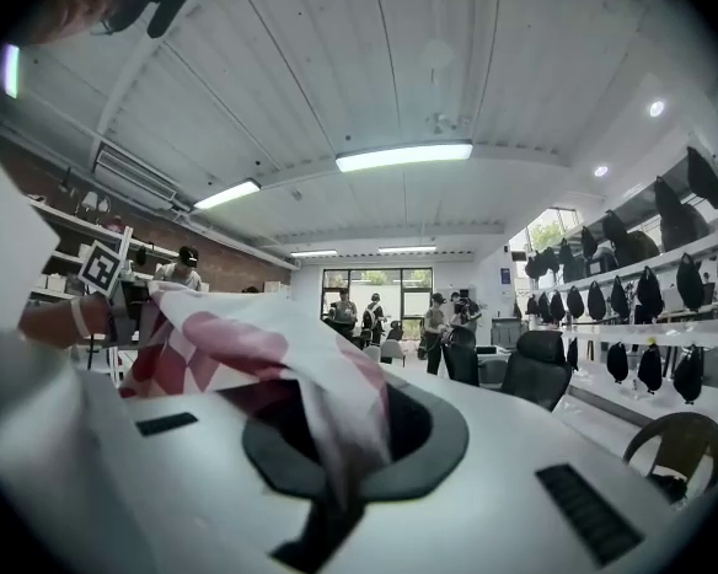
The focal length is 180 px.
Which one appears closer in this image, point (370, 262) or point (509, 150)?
point (509, 150)

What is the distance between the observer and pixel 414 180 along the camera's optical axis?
2083 mm

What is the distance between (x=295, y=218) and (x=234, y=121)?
205.7 cm

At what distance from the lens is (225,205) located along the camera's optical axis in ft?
8.783

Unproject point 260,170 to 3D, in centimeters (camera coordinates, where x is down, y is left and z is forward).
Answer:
(-145.3, 126.6, 192.6)

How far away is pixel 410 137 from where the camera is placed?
143.9 centimetres

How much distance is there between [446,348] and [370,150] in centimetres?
169.9

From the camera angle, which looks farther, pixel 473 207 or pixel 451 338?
pixel 473 207

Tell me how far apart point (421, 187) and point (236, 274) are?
4409mm

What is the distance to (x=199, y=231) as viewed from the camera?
2.881m

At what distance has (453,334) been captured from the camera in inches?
50.42

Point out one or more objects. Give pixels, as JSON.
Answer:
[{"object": "cloth", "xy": [260, 347]}]

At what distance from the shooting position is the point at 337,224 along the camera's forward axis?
3.472m

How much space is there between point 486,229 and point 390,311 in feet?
9.656

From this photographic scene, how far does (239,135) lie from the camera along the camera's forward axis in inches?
53.72

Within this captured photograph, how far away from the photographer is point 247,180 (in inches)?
65.18

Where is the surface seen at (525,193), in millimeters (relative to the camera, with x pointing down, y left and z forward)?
(-1299, -2391, 1896)

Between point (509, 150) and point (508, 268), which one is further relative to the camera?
point (508, 268)
